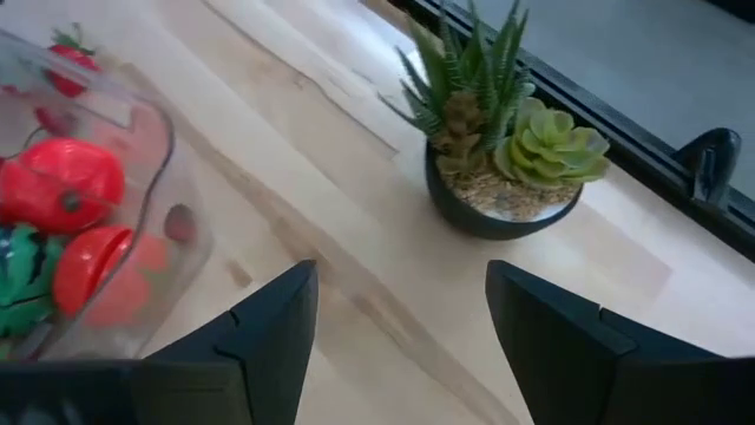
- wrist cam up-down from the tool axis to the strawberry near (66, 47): up by 71 mm
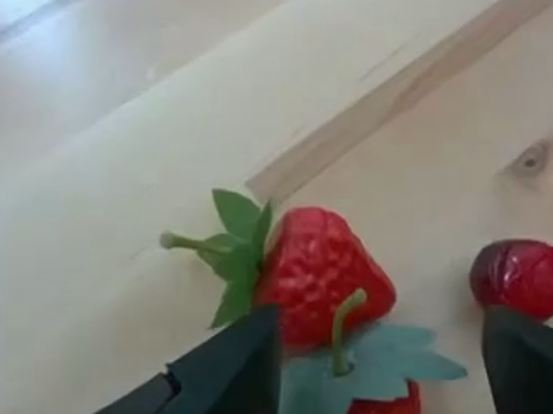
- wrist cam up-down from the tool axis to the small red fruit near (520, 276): up by 3 mm
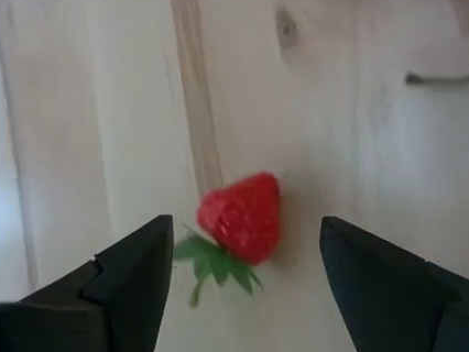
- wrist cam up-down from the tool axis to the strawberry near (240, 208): up by 1 mm
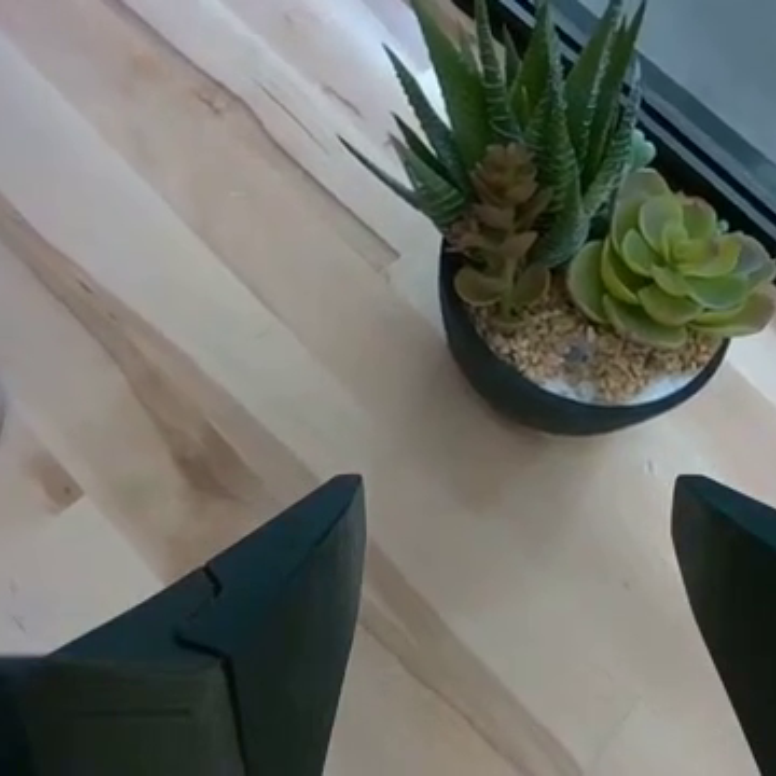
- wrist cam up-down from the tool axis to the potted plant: up by 11 mm
